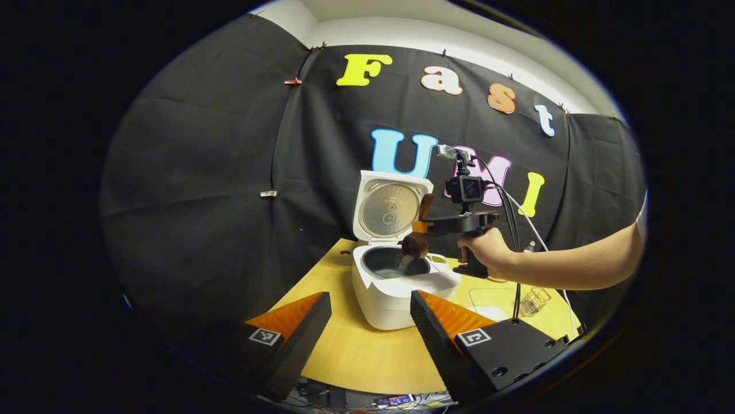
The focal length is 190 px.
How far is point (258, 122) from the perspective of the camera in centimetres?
67.6

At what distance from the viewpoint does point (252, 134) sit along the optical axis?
0.67 metres

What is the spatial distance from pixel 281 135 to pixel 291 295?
0.88 meters

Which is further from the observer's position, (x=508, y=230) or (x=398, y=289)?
(x=508, y=230)

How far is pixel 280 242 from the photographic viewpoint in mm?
1005

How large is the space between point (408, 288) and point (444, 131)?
84.7 cm

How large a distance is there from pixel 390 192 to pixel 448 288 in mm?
337

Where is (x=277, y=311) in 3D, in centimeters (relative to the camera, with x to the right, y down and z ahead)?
(-6.3, 7.9, 9.8)

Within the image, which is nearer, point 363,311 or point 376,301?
point 376,301

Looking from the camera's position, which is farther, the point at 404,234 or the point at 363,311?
the point at 404,234

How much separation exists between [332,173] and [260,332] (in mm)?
910

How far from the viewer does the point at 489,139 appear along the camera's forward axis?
0.76 m

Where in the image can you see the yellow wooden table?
[367, 356]

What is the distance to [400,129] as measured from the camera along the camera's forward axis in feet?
2.73

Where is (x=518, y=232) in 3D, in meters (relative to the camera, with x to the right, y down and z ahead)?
(0.946, 0.156, 0.858)

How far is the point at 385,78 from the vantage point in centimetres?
75.5

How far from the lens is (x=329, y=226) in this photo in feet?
3.29

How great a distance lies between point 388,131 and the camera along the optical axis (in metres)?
0.84
